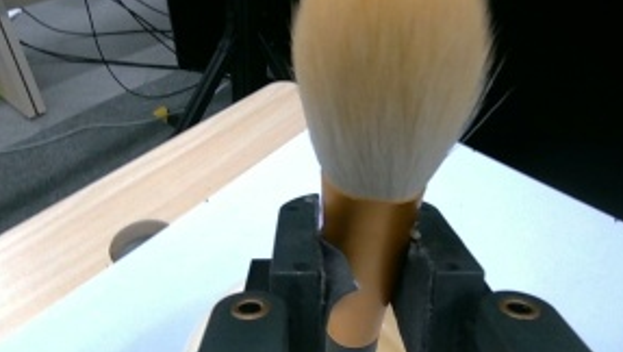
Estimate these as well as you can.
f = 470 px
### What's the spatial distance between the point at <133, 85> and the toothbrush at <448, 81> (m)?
I don't see a toothbrush.

### how far the point at <7, 27> from the point at <380, 205>
(in m)
around 1.57 m

### Compute the depth of the big powder brush at <387, 72> in camera coordinates. (in m)
around 0.07 m

### From the camera's point of view, which is nearer: the point at <33, 177> or the point at <187, 148>?
the point at <187, 148>

